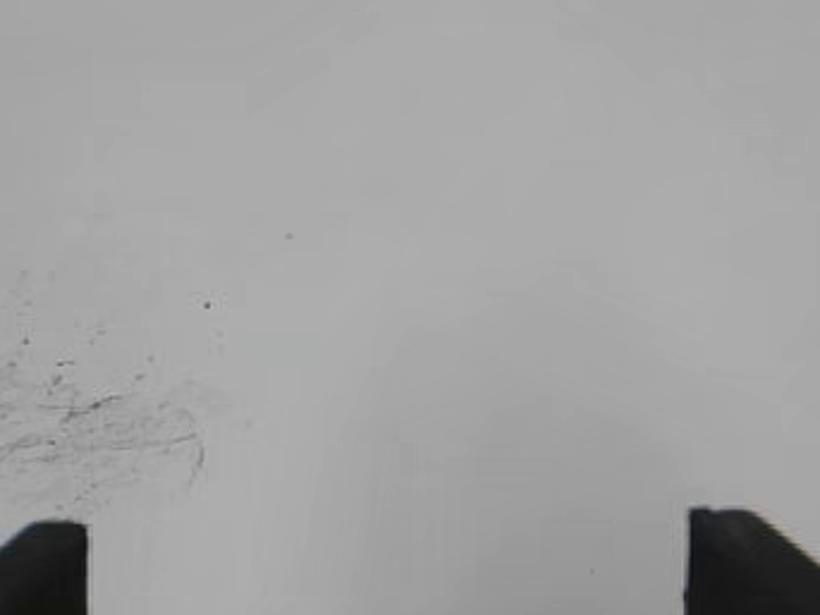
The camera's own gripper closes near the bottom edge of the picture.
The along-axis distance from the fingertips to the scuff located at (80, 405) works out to 26 cm.
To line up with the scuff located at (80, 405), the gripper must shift left.
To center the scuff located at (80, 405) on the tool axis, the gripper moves 10 cm left and 11 cm down.
